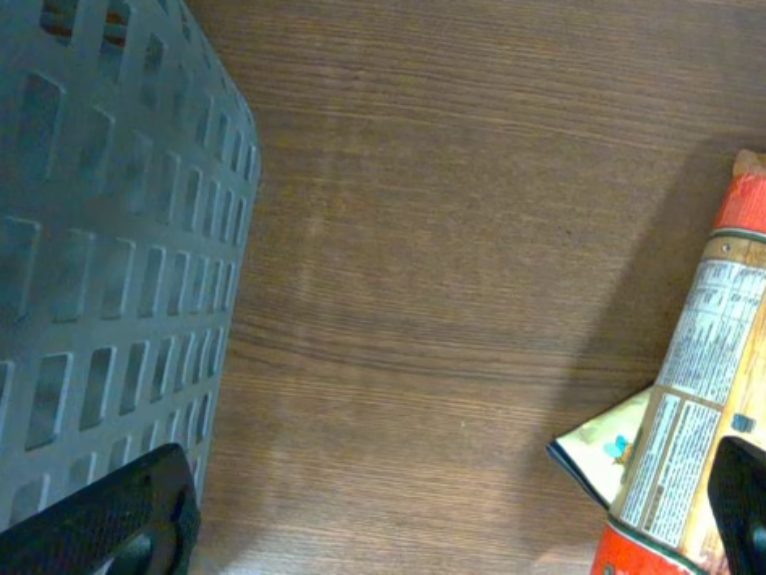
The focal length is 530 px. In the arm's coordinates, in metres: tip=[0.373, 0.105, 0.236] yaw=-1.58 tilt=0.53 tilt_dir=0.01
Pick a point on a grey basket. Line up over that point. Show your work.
Grey basket: pixel (67, 235)
Where the gripper would land: (458, 364)
Error right in the picture ≈ -0.115 m
Error up in the picture ≈ 0.051 m
Picture right, in the arm's axes = (cos(yaw), sin(yaw)) = (cos(-1.58), sin(-1.58)) = (-0.009, -1.000)
Picture up, in the arm's axes = (-sin(yaw), cos(yaw)) = (1.000, -0.009)
Move = error right * picture right + error up * picture up = -0.115 * (-0.009, -1.000) + 0.051 * (1.000, -0.009) = (0.052, 0.115) m
New position = tip + move = (0.373, 0.105) + (0.052, 0.115) = (0.425, 0.220) m
Length of the move = sqrt(0.052^2 + 0.115^2) = 0.126 m
Lined up before the move (within 0.02 m)? 0.126 >= 0.02, so no
